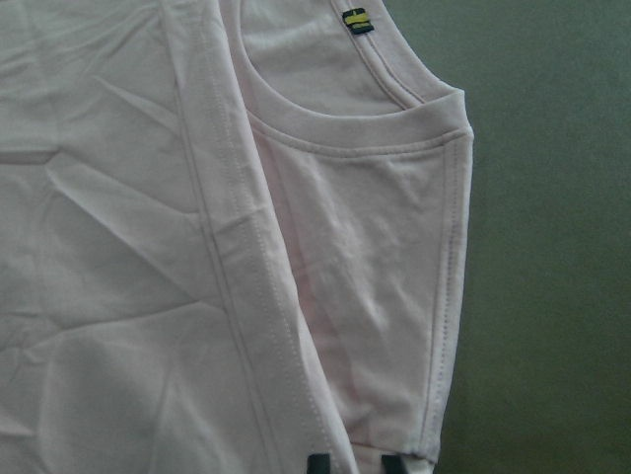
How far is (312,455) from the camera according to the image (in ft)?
0.519

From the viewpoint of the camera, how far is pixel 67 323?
0.194 metres

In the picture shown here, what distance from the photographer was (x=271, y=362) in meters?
0.181

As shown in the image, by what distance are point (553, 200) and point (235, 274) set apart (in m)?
0.138

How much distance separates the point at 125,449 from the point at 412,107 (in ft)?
0.617

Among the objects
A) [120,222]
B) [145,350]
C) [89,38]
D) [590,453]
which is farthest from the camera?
[89,38]

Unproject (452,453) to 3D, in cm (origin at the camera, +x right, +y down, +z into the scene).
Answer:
(4.9, 7.9, 16.4)

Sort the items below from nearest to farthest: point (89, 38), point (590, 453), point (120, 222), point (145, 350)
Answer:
1. point (590, 453)
2. point (145, 350)
3. point (120, 222)
4. point (89, 38)

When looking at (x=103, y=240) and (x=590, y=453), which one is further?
(x=103, y=240)

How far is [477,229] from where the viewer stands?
190 millimetres

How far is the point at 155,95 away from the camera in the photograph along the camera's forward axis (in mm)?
228

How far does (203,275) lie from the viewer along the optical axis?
0.195 m

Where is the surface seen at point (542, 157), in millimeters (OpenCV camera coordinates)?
(98, -34, 198)

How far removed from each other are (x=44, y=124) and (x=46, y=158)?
2.0 centimetres

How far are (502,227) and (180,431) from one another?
15.2 centimetres

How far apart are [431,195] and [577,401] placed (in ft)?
0.312

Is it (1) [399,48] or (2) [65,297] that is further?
(1) [399,48]

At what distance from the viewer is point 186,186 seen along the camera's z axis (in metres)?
0.210

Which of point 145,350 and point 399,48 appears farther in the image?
point 399,48

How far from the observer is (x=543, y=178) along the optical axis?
195mm

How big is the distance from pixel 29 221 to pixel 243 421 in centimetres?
13.6

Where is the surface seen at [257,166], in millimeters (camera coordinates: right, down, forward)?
(-27, -32, 209)

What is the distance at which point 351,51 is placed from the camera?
0.224 metres
